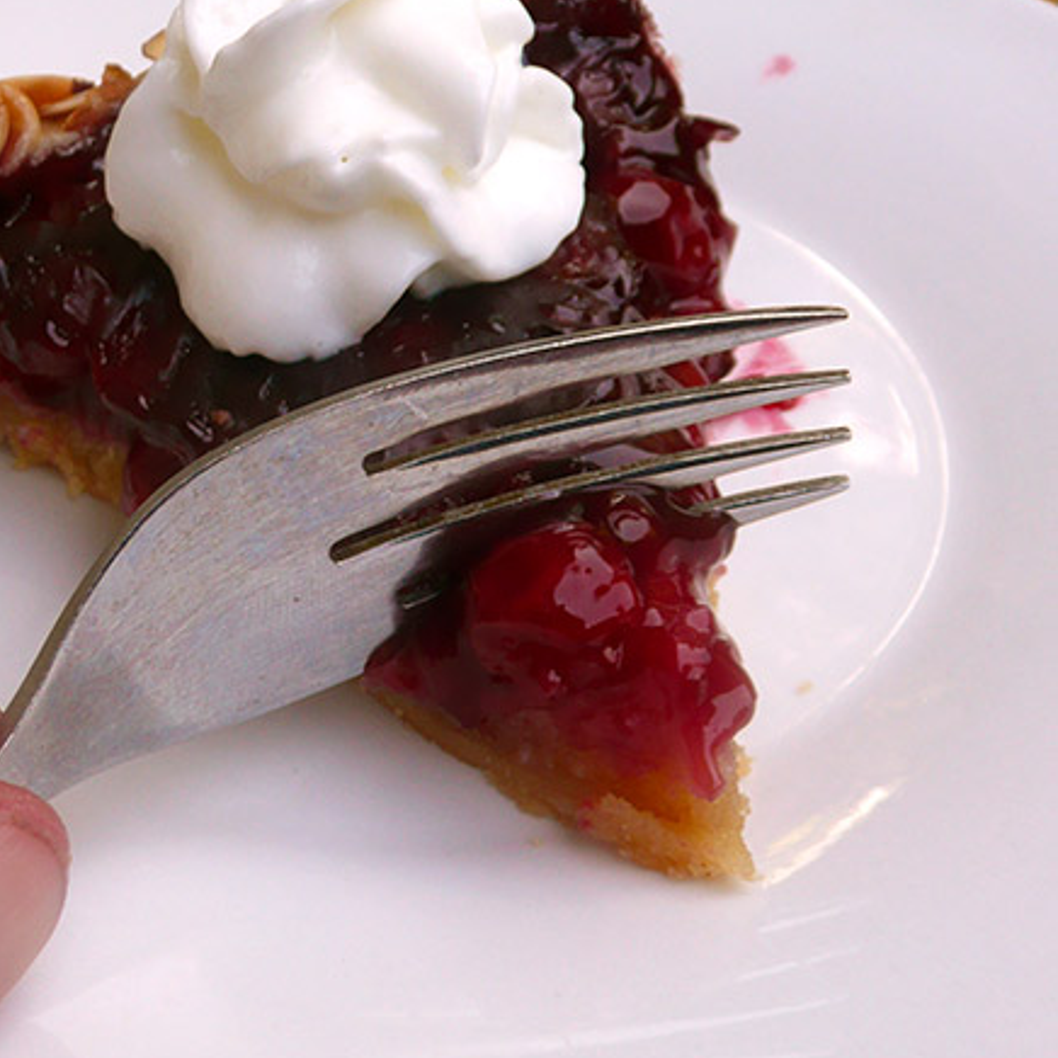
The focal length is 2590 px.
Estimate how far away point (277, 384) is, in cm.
22.7
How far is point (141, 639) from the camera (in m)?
0.206
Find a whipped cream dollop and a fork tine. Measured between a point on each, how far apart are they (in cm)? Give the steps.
Whipped cream dollop: pixel (338, 127), depth ≈ 22.1 cm
Fork tine: pixel (593, 481), depth ≈ 21.0 cm
Offset across the image ≈ 3.7 cm
Depth offset = 22.1 - 21.0 = 1.1 cm
Distance = sqrt(offset across the image^2 + depth offset^2) = sqrt(3.7^2 + 1.1^2) = 3.9 cm
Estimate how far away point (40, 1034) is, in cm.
19.0
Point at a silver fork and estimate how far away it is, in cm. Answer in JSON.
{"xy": [362, 527], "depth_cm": 21.1}
